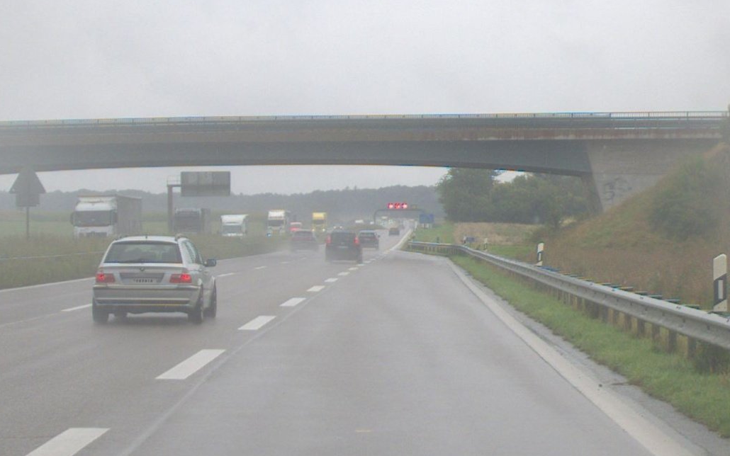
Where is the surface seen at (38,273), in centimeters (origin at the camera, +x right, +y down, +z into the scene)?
(-869, 121, 6471)

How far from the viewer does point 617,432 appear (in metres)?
23.2

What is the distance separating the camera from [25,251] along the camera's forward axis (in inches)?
2629

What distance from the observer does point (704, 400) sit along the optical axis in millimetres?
21254

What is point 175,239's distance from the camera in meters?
37.2

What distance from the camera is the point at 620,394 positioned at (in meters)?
23.1

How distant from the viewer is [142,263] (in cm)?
3704

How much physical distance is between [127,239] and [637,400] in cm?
1626

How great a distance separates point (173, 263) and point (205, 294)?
68 centimetres

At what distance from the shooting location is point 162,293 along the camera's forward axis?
36890 mm

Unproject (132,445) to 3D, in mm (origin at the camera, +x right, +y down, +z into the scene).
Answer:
(-1611, 1505, 16889)

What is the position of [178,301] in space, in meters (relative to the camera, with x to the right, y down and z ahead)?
(-2.83, 1.11, 36.92)

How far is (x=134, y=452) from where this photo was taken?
1677 centimetres

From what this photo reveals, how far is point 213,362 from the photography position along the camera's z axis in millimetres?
27269
